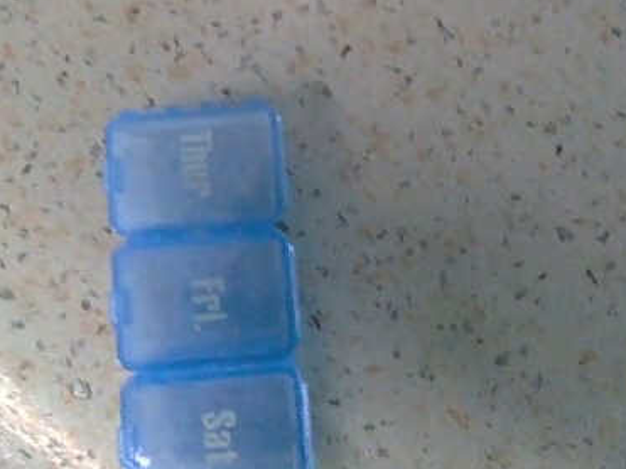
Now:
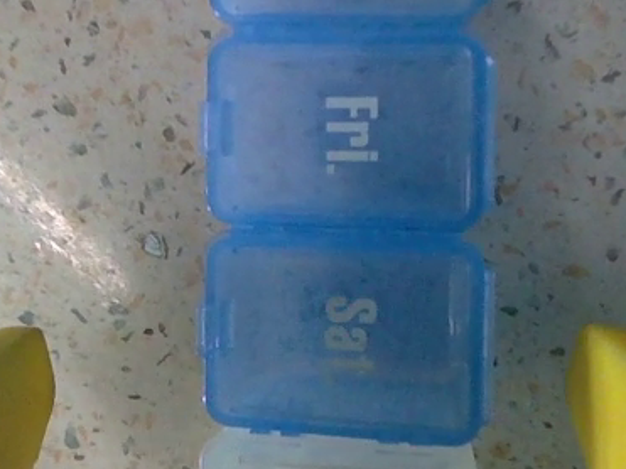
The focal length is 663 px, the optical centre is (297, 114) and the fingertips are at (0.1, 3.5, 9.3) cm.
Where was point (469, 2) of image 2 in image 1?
[275, 210]
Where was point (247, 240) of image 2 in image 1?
[147, 381]
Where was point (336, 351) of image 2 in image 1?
[211, 449]
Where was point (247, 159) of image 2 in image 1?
[142, 326]
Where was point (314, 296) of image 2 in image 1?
[194, 412]
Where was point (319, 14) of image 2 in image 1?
[182, 225]
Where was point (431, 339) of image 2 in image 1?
[272, 431]
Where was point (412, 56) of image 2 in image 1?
[242, 249]
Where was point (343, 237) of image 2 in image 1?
[209, 370]
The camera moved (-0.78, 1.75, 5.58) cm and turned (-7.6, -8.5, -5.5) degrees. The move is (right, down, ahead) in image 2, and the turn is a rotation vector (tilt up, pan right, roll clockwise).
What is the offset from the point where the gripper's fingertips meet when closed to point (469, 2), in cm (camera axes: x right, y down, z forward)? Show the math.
Match in image 1: (275, 210)
Lens distortion: small
Corrected for the turn = (275, 210) rotated by (7.6, 8.5, 5.5) degrees = (369, 124)
Shift in y = 124 − 2 = 122 px
Pixels from centre = 124 − 114 = 10 px
Depth = (focal length × move down − pixels from centre × move ahead) ÷ shift = (663 × 1.75 − 10 × 5.58) ÷ 122 = (1160.25 − 55.8) ÷ 122 = 1104.45 ÷ 122 = 9.1 cm
Right of the camera = (x − centre x) × depth ÷ focal length = (469 − 297) × 9.1 ÷ 663 = 2.4 cm
Down from the camera = (y − centre y) × depth ÷ focal length = (2 − 114) × 9.1 ÷ 663 = -1.5 cm
Offset = (right, down, depth) − fingertips = (2.4, -1.5, 9.1) − (0.1, 3.5, 9.3) = (2.3, -5.0, -0.2) cm
Between the fingers? no
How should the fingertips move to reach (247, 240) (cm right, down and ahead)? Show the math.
Match in image 1: (147, 381)
Lens distortion: small, but the point shifts too little to triangulate reliably
Depth ≈ 9.7 cm
Right of the camera = (x − centre x) × depth ÷ focal length = (247 − 297) × 9.7 ÷ 663 = -0.7 cm
Down from the camera = (y − centre y) × depth ÷ focal length = (240 − 114) × 9.7 ÷ 663 = 1.8 cm
Offset = (right, down, depth) − fingertips = (-0.7, 1.8, 9.7) − (0.1, 3.5, 9.3) = (-0.8, -1.7, 0.4) cm
Between the fingers? maybe
